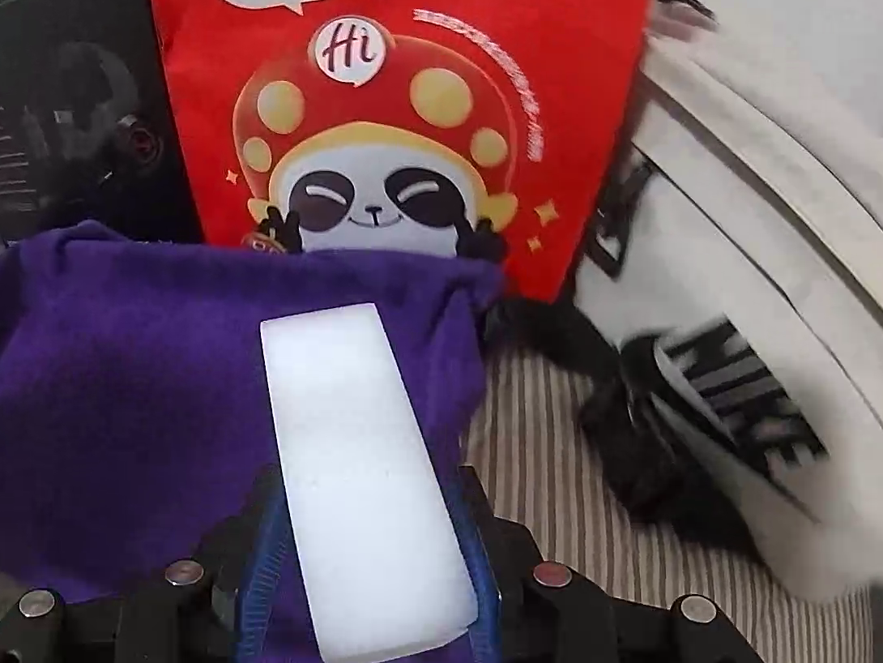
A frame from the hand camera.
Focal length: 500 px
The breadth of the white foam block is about 2.7 cm.
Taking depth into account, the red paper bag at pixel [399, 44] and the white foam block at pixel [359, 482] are 18.9 cm apart.
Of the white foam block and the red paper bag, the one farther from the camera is the red paper bag.
